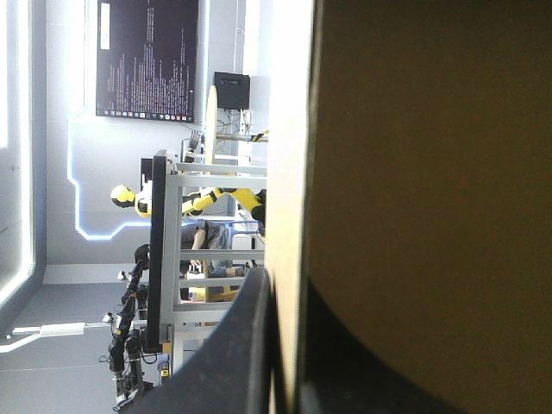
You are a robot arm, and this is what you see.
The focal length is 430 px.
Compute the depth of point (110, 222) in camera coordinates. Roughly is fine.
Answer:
Depth: 5.9m.
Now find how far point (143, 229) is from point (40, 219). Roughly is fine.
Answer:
I get 1.3m.
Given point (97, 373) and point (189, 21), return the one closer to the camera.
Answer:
Point (97, 373) is closest.
